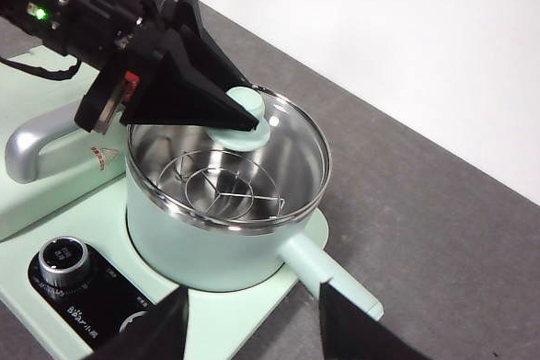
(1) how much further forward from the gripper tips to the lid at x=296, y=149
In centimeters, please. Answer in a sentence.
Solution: Only counting the approach direction, the lid at x=296, y=149 is forward of the fingertip plane by 23.0 cm.
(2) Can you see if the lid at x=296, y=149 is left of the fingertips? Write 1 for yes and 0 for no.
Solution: 0
